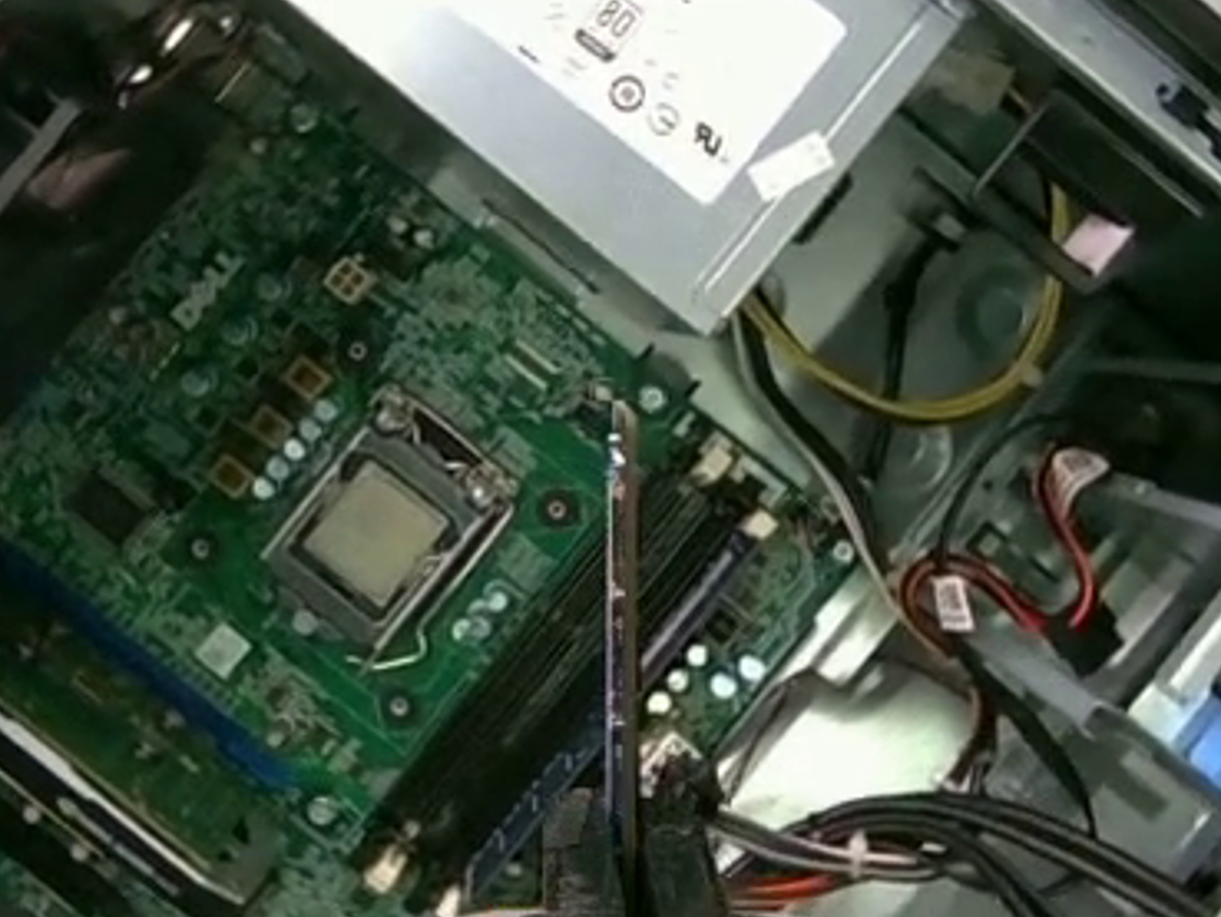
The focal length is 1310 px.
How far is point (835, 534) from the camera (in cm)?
38.7
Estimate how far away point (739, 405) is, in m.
0.395
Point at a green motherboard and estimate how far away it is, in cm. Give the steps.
Pixel: (183, 650)
Endpoints: (25, 904), (525, 262)
Size in the image = √((525 − 25)² + (904 − 262)²) = 814 px
Physical size ≈ 24.2 cm
Distance = focal length × physical size ÷ size in the image = 1310 × 24.2 ÷ 814 = 38.9 cm
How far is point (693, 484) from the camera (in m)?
0.379
